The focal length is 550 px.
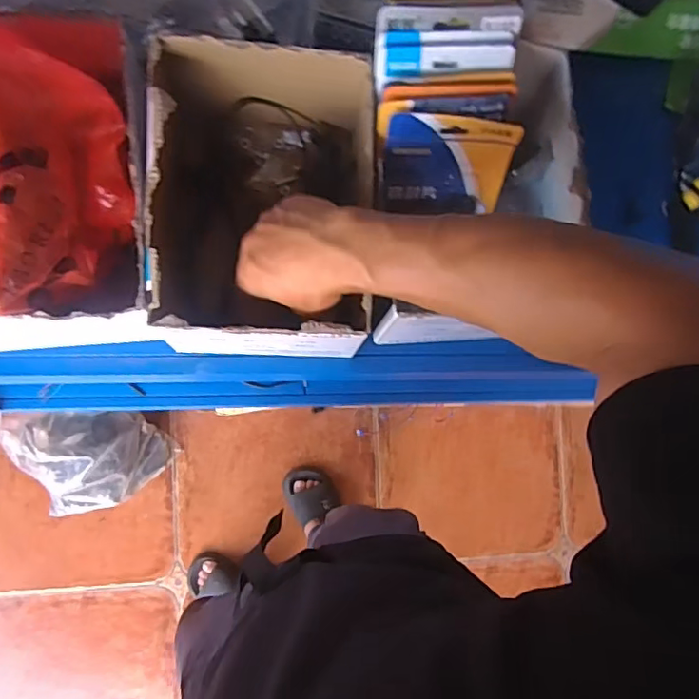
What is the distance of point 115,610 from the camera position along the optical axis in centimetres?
121.3

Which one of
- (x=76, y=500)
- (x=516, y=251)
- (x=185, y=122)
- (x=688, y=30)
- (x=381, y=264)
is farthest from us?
(x=76, y=500)

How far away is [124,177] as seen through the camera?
1.425ft

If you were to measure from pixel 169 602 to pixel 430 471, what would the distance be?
0.701 metres

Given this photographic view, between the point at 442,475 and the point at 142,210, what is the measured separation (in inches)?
42.98

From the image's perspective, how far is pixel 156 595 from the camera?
123.8 cm

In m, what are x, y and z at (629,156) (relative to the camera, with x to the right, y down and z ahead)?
(0.294, -0.196, 0.608)

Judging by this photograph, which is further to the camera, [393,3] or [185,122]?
[185,122]

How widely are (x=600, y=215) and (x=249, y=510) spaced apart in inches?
39.60

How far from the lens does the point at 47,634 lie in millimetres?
1202

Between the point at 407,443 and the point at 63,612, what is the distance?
893 millimetres

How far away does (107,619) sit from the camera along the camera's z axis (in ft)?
3.977

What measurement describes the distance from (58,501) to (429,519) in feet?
2.824

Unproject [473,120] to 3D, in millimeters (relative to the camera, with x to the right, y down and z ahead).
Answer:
(95, -169, 449)

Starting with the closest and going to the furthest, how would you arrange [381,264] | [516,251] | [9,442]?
1. [516,251]
2. [381,264]
3. [9,442]

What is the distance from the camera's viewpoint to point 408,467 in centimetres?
135.3

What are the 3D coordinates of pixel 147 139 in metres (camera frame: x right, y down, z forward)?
(-0.146, -0.148, 0.435)

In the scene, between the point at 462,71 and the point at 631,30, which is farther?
the point at 631,30

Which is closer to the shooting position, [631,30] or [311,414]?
[631,30]

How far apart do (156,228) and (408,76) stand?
0.730 ft

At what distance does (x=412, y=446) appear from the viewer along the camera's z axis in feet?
4.453

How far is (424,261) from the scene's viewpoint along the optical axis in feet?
1.148

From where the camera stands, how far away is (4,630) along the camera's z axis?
3.882ft
